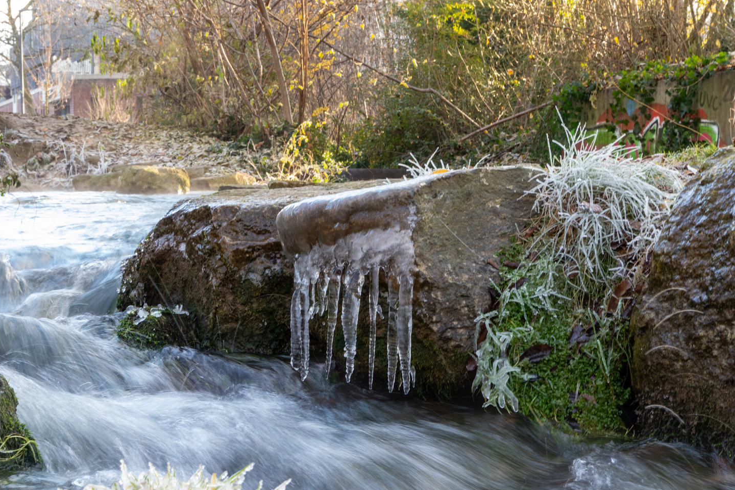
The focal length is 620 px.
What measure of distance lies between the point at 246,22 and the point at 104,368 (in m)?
10.8

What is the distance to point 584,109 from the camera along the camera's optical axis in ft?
29.0

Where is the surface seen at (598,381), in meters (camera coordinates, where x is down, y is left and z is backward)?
(0.63, -1.06, -2.84)

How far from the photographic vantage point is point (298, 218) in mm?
3253

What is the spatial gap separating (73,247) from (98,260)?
2.77ft

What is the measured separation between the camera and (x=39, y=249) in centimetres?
607

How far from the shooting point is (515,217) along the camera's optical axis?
338 centimetres

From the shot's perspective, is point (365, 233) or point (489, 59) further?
point (489, 59)

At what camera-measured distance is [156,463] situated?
2.60m

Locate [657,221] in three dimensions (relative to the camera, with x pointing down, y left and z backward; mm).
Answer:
(-120, -1475, -3172)

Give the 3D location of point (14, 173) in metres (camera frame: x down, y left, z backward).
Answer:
(-0.78, 3.85, -6.69)

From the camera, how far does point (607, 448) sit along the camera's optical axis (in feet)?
8.84

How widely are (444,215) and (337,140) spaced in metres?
10.6

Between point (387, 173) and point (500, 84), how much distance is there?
253 cm

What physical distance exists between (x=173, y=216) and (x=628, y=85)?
20.1ft

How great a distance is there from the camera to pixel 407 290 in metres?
3.03

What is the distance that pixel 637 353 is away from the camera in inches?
107

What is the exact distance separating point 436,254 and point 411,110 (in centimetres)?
918

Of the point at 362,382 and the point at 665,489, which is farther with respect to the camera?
the point at 362,382

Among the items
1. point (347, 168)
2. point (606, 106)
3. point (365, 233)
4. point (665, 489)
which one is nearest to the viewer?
point (665, 489)

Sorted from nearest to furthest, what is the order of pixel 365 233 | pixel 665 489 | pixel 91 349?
pixel 665 489 < pixel 365 233 < pixel 91 349

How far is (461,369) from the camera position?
3.12 metres

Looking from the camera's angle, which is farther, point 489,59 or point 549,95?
point 489,59
